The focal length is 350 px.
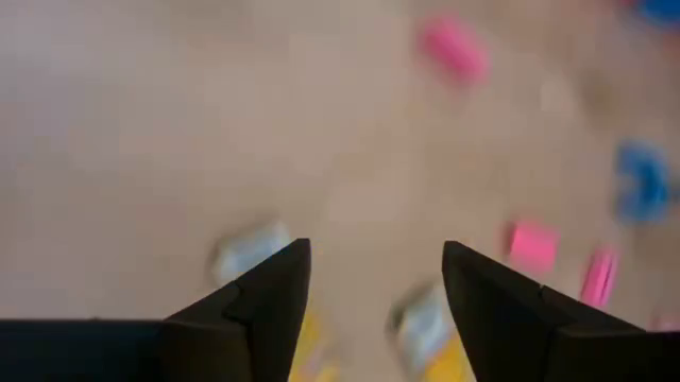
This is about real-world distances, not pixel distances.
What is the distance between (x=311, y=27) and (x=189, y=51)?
75 millimetres

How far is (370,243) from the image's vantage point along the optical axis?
22.3cm

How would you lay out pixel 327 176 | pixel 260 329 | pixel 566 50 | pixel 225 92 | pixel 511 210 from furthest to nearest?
pixel 566 50 → pixel 511 210 → pixel 327 176 → pixel 225 92 → pixel 260 329

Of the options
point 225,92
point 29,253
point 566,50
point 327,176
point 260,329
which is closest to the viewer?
point 260,329

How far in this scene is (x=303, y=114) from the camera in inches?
8.12

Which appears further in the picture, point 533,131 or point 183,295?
point 533,131

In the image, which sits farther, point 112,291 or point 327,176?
point 327,176

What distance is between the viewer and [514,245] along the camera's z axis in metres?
0.278

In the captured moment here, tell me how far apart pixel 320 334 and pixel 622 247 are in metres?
0.347

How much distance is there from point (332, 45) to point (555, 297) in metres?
0.195

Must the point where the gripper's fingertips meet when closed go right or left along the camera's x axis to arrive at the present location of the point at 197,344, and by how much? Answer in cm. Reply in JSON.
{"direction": "left", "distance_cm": 2.8}

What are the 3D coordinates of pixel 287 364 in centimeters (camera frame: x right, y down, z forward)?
(-1.3, 4.1, 8.3)

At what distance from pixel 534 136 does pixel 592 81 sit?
0.116m

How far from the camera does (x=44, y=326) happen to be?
35mm

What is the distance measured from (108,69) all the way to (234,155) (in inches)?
2.75

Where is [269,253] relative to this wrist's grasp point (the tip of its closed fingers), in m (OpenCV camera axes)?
(-0.052, 0.014, 0.084)

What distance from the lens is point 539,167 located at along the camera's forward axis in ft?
0.996

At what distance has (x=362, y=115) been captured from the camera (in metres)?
0.225

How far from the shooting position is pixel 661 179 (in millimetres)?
382

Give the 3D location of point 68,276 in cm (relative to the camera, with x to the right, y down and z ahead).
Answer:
(-12.3, 3.7, 15.3)

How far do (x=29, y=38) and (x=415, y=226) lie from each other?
22.8cm

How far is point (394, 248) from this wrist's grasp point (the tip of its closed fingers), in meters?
0.125

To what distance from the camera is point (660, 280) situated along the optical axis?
1.291ft

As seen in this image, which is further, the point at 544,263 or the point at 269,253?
the point at 544,263

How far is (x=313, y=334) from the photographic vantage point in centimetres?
20.4

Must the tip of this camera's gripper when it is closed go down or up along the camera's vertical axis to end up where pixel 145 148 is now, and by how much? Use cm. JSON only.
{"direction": "up", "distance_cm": 4.2}

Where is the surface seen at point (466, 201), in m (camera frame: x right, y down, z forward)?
(0.095, 0.005, 0.263)
